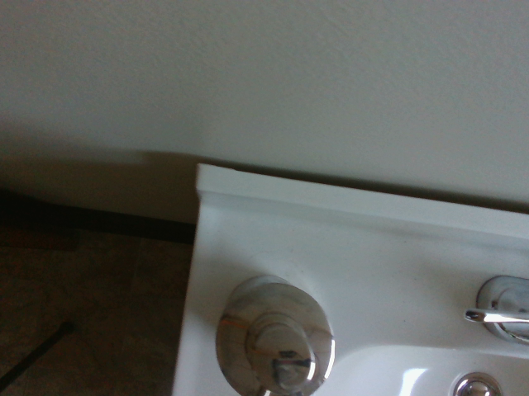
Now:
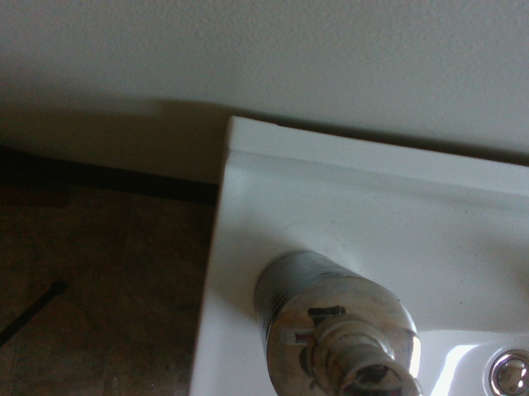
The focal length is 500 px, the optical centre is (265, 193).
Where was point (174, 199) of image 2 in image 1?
[178, 242]
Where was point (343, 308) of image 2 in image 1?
[271, 306]
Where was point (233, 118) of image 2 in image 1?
[199, 165]
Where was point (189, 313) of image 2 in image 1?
hidden
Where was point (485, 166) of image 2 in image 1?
[405, 201]
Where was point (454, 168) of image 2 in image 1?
[380, 203]
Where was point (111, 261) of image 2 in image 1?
[117, 302]
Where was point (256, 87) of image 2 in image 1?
[216, 141]
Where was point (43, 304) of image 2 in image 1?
[52, 344]
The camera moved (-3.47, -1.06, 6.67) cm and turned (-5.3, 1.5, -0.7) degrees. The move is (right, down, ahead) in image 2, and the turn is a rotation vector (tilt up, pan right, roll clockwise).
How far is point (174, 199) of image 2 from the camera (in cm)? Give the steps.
In image 1: (178, 242)
Lens distortion: small
Without the rotation = (178, 242) rotated by (5.3, -1.5, 0.7) degrees = (165, 195)
Parallax in x = 165 - 174 = -9 px, too small to triangulate
Depth ≈ 111.5 cm
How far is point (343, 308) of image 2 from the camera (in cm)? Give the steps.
In image 1: (271, 306)
Lens distortion: small
Without the rotation = (271, 306) rotated by (5.3, -1.5, 0.7) degrees = (257, 258)
Parallax in x = 257 - 343 = -86 px
Pixels from centre = 257 - 265 = -8 px
Depth = (focal length × move right - pixels from centre × move ahead) / parallax = (500 × (-3.47) - (-8) × 6.67) / (-86) = (-1735 - (-53.36)) / (-86) = -1681.64 / (-86) = 19.6 cm
